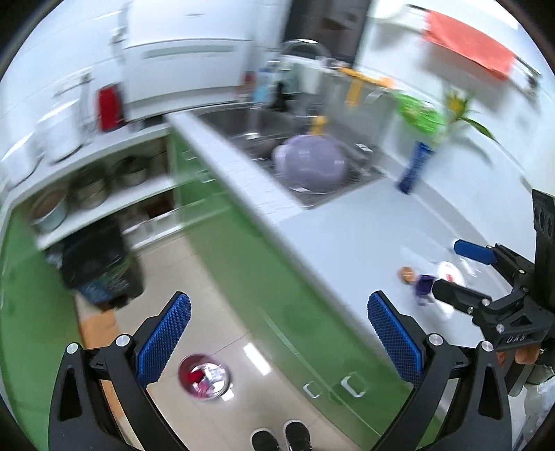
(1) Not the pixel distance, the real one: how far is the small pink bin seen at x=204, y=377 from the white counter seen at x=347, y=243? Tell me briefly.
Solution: Around 886 millimeters, point to point.
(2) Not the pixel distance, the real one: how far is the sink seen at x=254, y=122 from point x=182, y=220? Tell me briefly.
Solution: Around 728 millimeters, point to point.
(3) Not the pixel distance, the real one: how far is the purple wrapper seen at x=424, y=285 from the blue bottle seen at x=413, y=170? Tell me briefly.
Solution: Around 395 millimeters, point to point.
